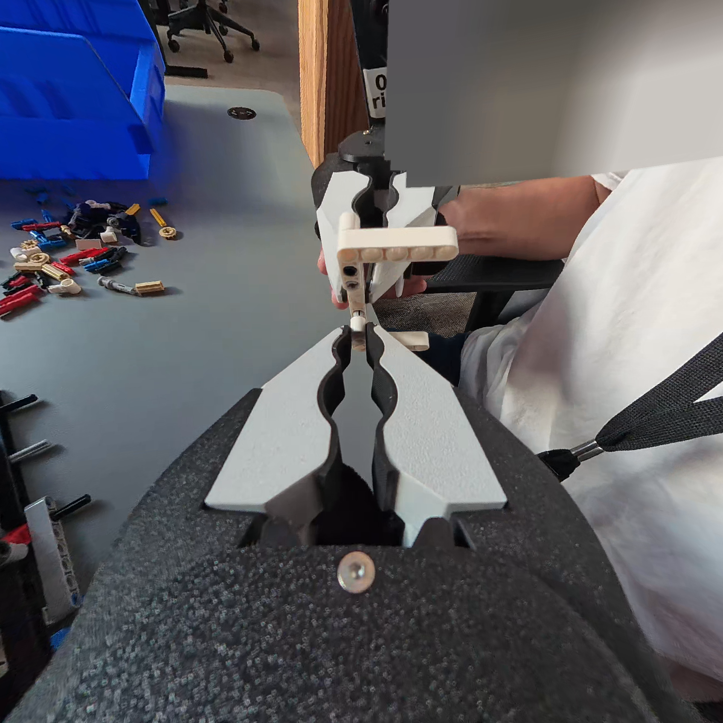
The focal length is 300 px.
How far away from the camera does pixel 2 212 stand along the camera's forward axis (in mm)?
248

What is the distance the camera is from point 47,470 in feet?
0.527

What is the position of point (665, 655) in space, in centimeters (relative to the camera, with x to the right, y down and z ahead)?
(20.7, 20.1, 20.7)

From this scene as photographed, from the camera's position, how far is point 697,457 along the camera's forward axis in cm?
17.3

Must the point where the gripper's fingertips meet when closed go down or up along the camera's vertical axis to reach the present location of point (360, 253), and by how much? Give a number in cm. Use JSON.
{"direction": "up", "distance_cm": 2.0}

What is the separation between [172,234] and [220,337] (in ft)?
0.384

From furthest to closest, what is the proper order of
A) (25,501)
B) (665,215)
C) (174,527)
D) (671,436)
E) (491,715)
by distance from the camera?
(665,215), (671,436), (25,501), (174,527), (491,715)

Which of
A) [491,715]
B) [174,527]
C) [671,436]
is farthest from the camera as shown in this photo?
[671,436]

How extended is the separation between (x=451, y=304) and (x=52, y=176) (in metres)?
1.220

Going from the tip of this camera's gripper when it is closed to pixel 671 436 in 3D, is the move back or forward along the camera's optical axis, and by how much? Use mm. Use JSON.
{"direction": "forward", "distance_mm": 19}

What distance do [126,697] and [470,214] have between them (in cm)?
36.7

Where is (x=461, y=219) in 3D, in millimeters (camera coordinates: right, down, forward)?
(103, -146, 312)

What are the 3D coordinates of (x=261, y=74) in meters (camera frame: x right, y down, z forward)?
(-0.735, -2.099, 2.220)

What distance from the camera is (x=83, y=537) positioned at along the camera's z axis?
0.487 ft

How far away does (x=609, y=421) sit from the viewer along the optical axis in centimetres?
20.8

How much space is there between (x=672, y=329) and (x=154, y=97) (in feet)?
1.586

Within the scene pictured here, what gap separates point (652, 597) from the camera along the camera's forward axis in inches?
7.67

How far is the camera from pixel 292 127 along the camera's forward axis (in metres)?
0.394

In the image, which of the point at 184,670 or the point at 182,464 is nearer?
the point at 184,670

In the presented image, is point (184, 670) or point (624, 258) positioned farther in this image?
point (624, 258)

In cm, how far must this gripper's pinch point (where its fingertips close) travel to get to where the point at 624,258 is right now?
21.9

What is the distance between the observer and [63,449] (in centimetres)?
16.7

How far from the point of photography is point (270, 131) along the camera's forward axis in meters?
0.382

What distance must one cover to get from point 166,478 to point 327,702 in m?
0.053

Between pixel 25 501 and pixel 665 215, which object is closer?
pixel 25 501

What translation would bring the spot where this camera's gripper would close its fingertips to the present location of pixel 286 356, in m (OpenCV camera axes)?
(-0.054, 0.010, 0.066)

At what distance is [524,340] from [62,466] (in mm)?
366
